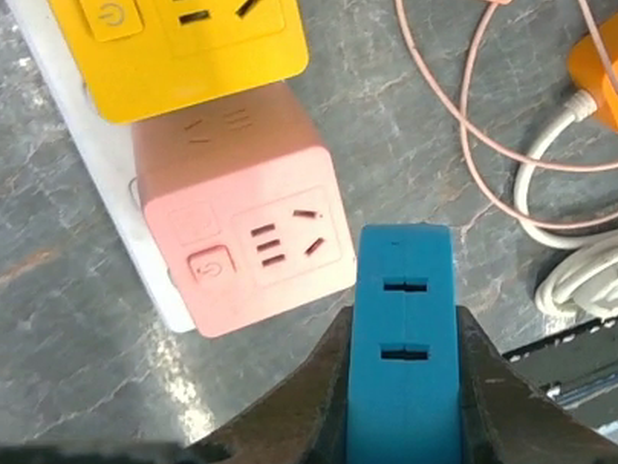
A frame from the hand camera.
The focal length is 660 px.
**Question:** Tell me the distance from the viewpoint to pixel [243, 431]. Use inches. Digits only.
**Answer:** 3.2

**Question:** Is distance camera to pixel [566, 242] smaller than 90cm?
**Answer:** yes

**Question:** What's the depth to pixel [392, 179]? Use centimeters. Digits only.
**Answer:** 32.6

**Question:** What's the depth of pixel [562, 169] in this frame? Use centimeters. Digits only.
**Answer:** 31.8

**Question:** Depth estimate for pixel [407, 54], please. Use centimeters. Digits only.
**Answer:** 29.3

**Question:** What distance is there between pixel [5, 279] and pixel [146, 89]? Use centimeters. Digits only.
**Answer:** 15.9

